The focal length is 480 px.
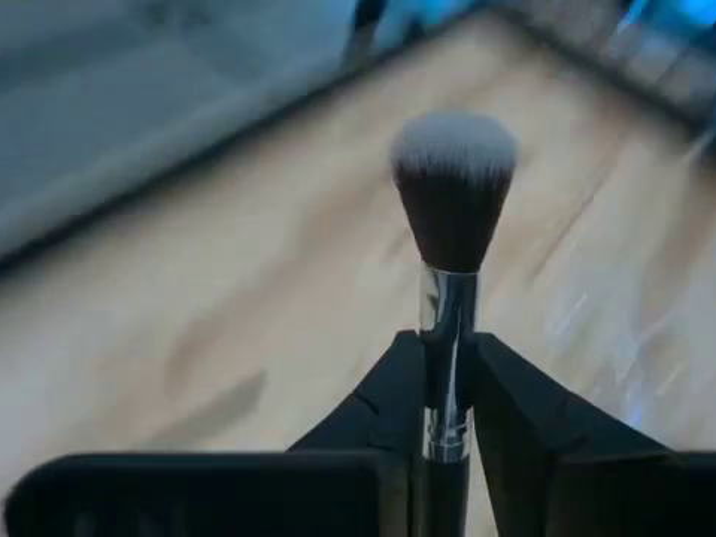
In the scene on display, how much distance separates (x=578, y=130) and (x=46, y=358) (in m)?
0.53

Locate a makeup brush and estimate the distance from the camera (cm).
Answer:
[451, 194], 8.3 cm

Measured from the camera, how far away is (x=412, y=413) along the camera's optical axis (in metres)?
0.07

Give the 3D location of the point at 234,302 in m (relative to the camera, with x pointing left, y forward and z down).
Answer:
(0.082, 0.333, 0.023)

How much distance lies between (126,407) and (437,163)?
0.869 feet

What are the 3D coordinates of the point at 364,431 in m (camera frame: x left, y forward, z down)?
(-0.001, 0.063, 0.021)

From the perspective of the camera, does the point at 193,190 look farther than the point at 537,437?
Yes

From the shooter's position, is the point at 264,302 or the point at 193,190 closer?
the point at 264,302

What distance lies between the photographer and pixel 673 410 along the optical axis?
0.33 meters

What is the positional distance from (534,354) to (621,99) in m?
0.41

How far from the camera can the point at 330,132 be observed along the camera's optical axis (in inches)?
17.84

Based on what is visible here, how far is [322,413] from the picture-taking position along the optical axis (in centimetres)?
29.5

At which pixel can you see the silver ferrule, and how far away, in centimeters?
[446,322], 9.4 centimeters

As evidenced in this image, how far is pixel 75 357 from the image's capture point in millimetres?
297

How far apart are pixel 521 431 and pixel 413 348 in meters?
0.03

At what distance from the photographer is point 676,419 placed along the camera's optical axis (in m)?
0.32

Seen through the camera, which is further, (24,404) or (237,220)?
(237,220)

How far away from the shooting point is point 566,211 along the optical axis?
0.44 metres

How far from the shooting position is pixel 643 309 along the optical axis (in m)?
0.38
